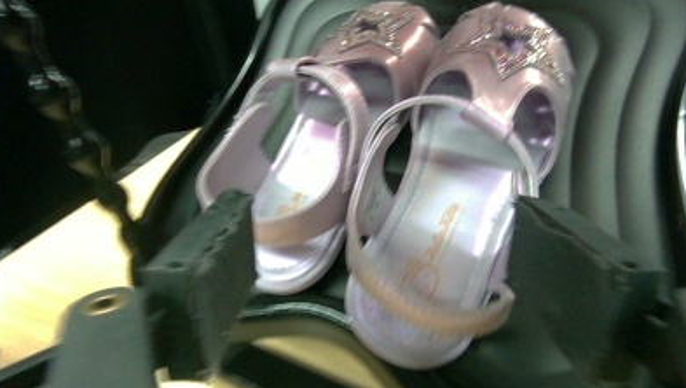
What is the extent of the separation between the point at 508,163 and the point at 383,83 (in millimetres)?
78

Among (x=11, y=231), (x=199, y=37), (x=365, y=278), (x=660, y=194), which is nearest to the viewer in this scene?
(x=365, y=278)

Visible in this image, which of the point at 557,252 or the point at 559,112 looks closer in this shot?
the point at 557,252

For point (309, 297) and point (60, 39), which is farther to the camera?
point (60, 39)

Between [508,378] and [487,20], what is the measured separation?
0.16 meters

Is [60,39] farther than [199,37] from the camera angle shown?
No

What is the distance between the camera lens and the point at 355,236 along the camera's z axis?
14.6cm

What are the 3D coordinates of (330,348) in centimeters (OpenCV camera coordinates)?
(-0.9, 11.3, 27.8)

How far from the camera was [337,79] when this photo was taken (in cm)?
17.2

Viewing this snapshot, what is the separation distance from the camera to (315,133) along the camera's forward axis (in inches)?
8.33

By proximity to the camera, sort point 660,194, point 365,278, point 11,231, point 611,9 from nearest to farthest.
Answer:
point 365,278, point 660,194, point 611,9, point 11,231

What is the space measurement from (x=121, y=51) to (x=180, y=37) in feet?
0.92

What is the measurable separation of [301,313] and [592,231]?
0.13 metres

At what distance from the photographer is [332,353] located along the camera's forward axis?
27.5cm

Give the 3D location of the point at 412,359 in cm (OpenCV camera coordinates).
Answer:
(2.8, 6.6, 15.1)

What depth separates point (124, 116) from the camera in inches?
64.71

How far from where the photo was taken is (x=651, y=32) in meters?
0.20

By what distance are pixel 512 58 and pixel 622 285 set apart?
12.6 centimetres

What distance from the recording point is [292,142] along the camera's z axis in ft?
0.70

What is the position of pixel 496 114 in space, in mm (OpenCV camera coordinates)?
(61, -32, 150)

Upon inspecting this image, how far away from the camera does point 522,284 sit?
0.10 meters

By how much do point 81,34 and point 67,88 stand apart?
1.58 meters

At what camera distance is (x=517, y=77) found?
15.9cm
